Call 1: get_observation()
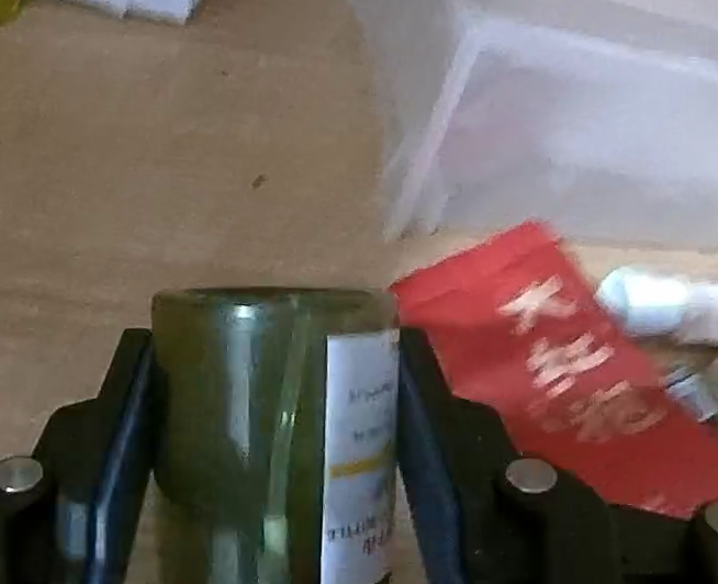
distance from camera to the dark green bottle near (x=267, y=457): 3.7 inches
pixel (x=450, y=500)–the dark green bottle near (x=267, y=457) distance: 1.1 inches
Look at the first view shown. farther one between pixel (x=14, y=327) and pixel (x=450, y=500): pixel (x=14, y=327)
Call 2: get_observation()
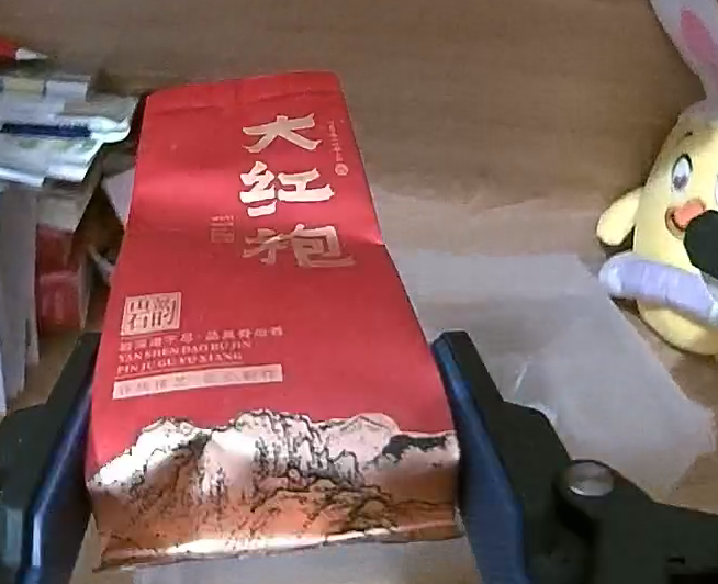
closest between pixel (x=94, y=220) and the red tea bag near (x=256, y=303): the red tea bag near (x=256, y=303)
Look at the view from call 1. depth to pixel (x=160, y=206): 7.8 inches
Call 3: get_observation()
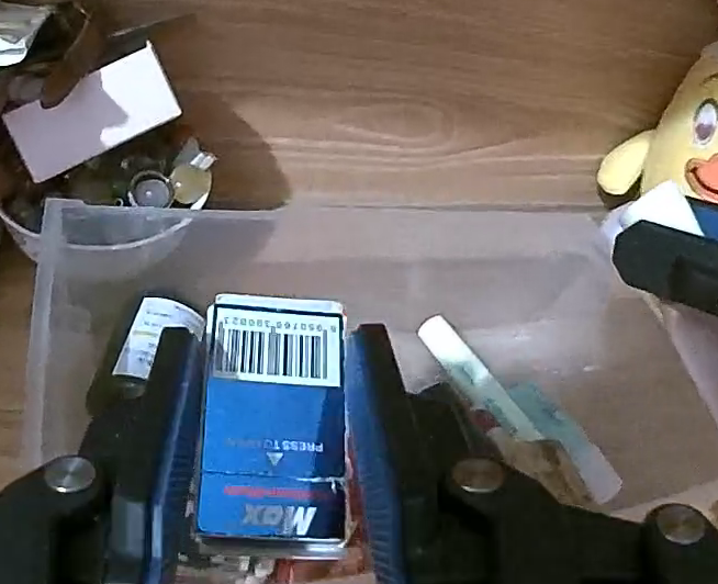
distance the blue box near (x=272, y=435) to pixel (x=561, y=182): 15.3 inches
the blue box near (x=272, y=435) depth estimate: 4.9 inches
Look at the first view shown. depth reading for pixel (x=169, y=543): 4.0 inches
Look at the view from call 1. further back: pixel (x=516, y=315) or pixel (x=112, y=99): pixel (x=112, y=99)
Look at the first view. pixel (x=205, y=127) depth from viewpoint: 8.8 inches
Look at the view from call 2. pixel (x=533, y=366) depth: 17.0 inches
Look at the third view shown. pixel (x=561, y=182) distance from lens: 18.2 inches
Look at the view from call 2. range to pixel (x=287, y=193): 5.8 inches
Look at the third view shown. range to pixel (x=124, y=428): 3.6 inches
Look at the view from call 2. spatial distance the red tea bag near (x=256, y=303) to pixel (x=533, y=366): 13.7 inches
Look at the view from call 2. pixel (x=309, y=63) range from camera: 16.0 inches
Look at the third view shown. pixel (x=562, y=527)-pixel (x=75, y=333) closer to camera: pixel (x=562, y=527)
